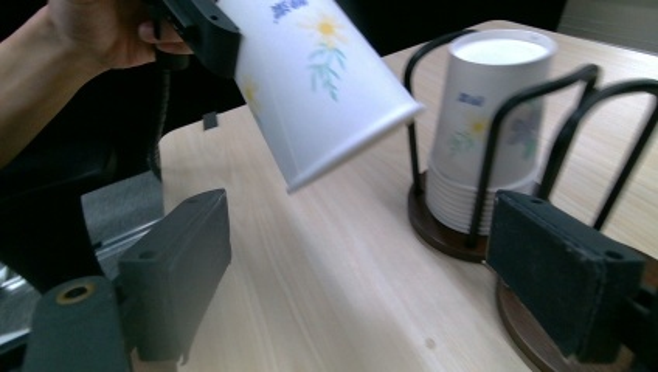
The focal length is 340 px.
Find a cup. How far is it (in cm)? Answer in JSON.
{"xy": [328, 98], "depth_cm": 12.3}
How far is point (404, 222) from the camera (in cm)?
27.8
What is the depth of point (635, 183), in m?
0.27
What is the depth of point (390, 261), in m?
0.25
